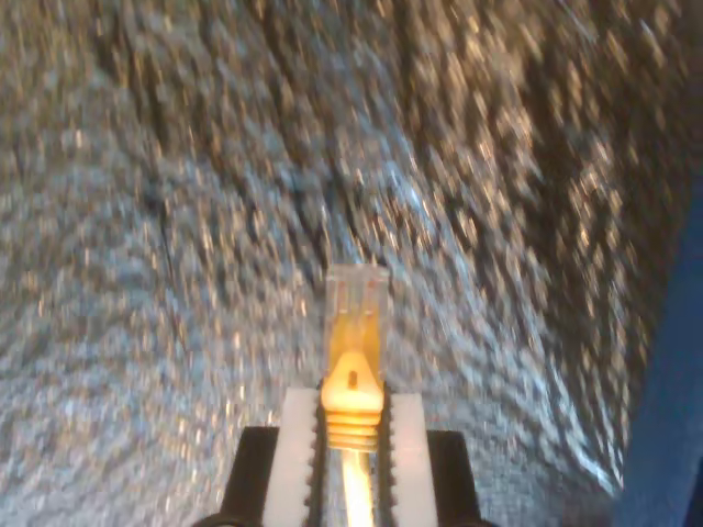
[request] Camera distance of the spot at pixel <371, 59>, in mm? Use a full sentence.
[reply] Looking through the camera, the spot at pixel <371, 59> is about 221 millimeters away.
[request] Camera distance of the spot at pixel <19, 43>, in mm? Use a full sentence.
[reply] Looking through the camera, the spot at pixel <19, 43> is about 204 millimeters away.
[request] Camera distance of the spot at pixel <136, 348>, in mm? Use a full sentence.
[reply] Looking through the camera, the spot at pixel <136, 348> is about 256 millimeters away.
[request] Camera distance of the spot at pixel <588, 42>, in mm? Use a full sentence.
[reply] Looking through the camera, the spot at pixel <588, 42> is about 227 millimeters away.
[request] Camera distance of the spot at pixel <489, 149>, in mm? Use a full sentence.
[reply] Looking through the camera, the spot at pixel <489, 149> is about 239 millimeters away.
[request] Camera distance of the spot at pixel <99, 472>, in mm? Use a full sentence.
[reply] Looking through the camera, the spot at pixel <99, 472> is about 282 millimeters away.
